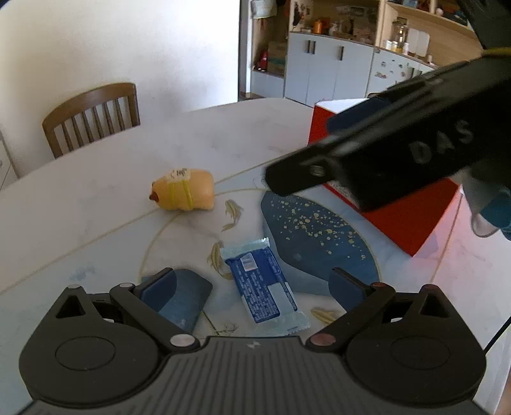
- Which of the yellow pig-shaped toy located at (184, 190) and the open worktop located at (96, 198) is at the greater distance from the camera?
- The open worktop.
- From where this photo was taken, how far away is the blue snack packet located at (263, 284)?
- 7.8 in.
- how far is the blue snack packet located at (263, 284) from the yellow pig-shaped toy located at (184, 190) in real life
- 5.2 in.
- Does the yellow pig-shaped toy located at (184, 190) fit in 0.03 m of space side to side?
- No.
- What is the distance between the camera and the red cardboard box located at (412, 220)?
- 8.9 in.
